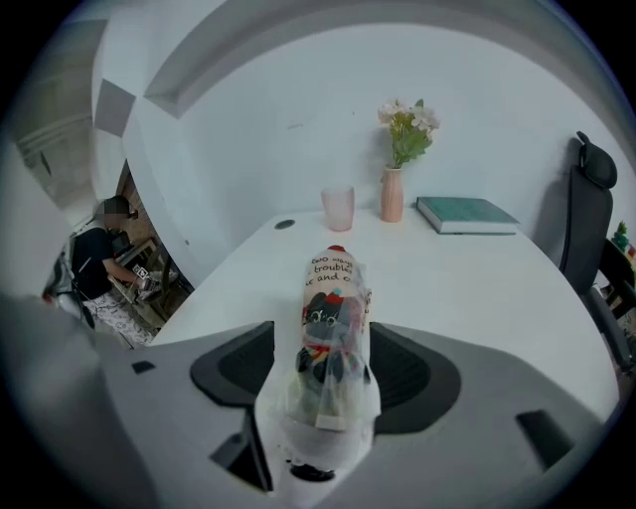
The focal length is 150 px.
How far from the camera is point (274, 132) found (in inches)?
15.67

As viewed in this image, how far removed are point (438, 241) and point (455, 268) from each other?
8.6 cm

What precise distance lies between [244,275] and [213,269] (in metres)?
0.611

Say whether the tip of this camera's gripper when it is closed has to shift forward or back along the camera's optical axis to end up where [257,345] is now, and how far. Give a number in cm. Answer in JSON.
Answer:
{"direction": "back", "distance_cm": 3.7}

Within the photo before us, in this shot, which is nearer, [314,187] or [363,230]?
[363,230]

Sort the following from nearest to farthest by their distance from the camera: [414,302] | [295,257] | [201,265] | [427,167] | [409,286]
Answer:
[414,302] < [409,286] < [295,257] < [427,167] < [201,265]

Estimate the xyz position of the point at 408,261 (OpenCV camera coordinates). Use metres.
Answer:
(0.159, 0.018, 0.240)

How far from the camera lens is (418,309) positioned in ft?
0.549

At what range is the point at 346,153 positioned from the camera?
392 mm

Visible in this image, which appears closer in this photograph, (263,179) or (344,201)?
(344,201)

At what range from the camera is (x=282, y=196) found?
0.529 meters

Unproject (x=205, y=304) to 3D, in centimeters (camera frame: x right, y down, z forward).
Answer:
(-21.3, 10.0, 23.5)

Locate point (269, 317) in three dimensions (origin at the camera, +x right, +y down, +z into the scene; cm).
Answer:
(-7.0, 9.5, 20.0)

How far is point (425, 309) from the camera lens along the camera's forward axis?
0.164 meters

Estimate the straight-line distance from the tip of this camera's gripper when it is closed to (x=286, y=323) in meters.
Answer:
0.099

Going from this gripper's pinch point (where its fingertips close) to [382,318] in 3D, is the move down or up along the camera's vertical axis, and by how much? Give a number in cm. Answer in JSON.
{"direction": "down", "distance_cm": 3.1}

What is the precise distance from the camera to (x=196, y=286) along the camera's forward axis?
0.874 meters

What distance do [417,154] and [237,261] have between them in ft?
1.599

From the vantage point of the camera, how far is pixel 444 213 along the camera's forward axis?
295mm

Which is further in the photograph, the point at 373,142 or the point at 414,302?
the point at 373,142

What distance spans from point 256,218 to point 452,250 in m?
0.673

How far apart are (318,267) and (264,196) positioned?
0.495 m

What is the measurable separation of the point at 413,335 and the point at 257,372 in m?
0.085

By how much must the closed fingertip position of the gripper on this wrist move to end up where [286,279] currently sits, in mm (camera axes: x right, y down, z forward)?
(-49, -3, 152)

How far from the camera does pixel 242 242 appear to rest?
737mm

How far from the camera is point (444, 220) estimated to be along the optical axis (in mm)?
273

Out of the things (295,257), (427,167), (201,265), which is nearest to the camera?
(295,257)
